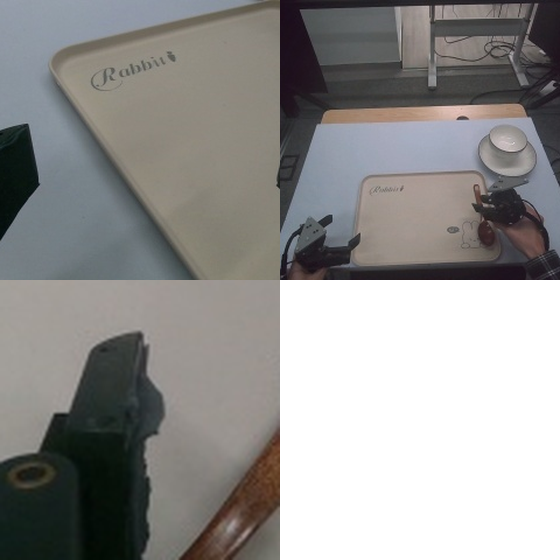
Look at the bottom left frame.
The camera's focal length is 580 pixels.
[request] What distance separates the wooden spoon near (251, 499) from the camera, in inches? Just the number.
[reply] 5.3
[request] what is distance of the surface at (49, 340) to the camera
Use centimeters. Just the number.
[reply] 16.2
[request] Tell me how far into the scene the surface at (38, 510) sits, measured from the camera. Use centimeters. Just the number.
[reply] 6.7
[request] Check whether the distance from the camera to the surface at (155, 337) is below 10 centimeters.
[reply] Nope.
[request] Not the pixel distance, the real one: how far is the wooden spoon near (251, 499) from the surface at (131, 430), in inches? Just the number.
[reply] 2.4
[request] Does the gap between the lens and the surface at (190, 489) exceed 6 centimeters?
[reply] Yep.
